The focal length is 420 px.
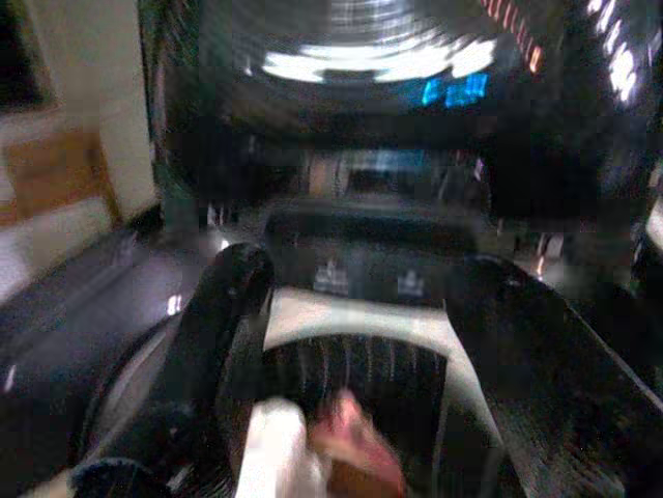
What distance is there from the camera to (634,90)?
286 mm

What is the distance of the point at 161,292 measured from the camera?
45.0 centimetres

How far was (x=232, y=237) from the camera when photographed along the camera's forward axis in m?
0.454

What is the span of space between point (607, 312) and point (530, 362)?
36.9 centimetres

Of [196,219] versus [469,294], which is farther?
[196,219]

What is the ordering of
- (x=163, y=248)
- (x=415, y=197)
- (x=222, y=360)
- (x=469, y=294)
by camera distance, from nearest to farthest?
(x=222, y=360)
(x=469, y=294)
(x=415, y=197)
(x=163, y=248)

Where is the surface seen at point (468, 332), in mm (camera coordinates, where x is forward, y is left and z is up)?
(89, -29, -19)

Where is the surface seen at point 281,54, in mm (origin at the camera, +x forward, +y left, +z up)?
(363, 43, 164)

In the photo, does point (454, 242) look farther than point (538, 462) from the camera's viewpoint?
Yes

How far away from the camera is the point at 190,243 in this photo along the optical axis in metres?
0.473

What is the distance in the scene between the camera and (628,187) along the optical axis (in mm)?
320

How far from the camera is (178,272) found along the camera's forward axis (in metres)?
0.470

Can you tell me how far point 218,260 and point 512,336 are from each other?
0.061 metres

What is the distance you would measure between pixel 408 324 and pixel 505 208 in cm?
16.4

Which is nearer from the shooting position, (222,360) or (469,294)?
(222,360)

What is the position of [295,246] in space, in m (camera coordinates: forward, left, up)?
(0.438, 0.037, -0.002)

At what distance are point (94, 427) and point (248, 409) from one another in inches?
13.99

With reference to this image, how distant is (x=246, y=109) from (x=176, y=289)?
0.693ft

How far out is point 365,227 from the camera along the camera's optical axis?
402mm

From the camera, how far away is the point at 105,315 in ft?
1.311

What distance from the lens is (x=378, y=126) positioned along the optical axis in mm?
358

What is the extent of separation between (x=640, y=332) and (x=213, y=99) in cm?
42.5

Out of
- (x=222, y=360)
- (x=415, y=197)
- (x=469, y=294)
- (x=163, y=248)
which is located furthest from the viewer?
(x=163, y=248)
